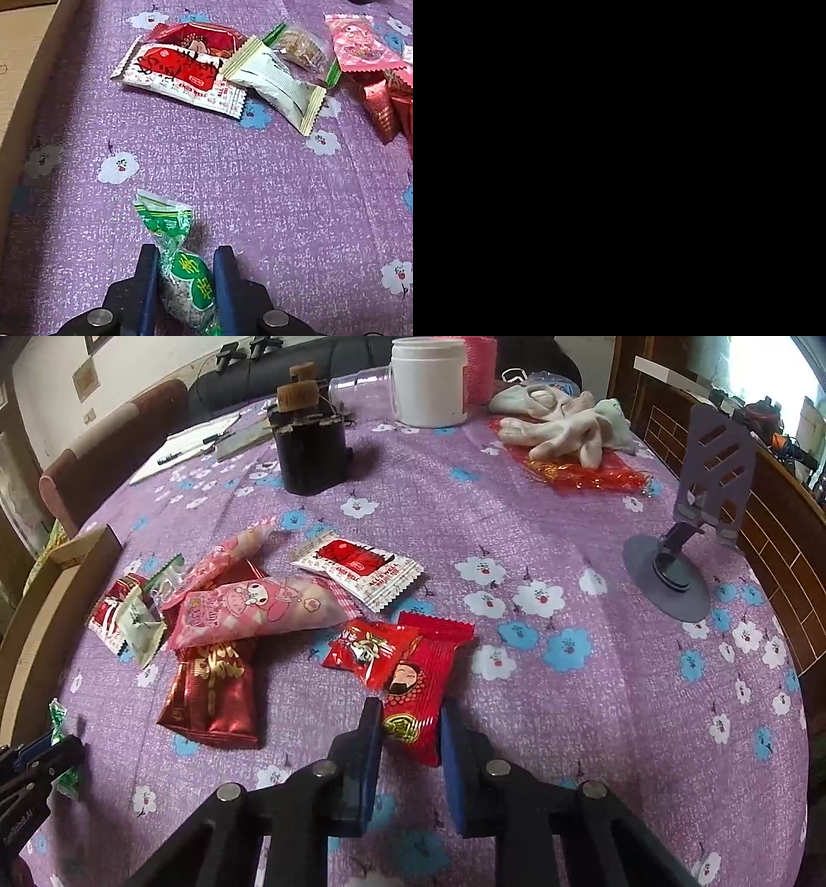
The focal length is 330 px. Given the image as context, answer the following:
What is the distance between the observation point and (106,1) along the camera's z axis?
0.226 metres

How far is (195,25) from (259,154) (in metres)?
0.086

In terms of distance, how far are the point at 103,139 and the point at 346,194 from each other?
4.88 inches

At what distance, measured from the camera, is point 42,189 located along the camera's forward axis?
0.462ft

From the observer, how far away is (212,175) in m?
0.153

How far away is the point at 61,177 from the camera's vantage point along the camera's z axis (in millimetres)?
145

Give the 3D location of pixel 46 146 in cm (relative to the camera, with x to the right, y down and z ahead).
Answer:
(-8.1, -1.1, 15.4)

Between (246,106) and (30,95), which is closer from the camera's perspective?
(30,95)

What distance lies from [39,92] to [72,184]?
0.056 metres

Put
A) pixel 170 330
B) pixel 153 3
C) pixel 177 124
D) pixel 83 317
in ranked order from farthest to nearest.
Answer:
pixel 153 3 → pixel 177 124 → pixel 170 330 → pixel 83 317

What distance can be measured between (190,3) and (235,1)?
0.036 metres

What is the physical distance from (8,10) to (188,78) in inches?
7.32

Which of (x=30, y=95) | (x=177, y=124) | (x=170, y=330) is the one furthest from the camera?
(x=177, y=124)

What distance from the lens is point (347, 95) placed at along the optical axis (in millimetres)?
192

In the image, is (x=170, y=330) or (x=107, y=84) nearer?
(x=170, y=330)

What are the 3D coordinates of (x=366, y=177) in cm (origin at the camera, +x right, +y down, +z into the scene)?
(8.5, 0.5, 15.9)

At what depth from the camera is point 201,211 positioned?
143 mm

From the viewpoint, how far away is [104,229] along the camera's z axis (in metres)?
0.134

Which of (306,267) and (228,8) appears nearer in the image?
(306,267)

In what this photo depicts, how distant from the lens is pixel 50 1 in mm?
221

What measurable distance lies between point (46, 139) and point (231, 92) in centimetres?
10.2

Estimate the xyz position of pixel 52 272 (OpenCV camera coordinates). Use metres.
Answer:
(-0.063, 0.044, 0.121)

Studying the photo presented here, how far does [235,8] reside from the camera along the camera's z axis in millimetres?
231
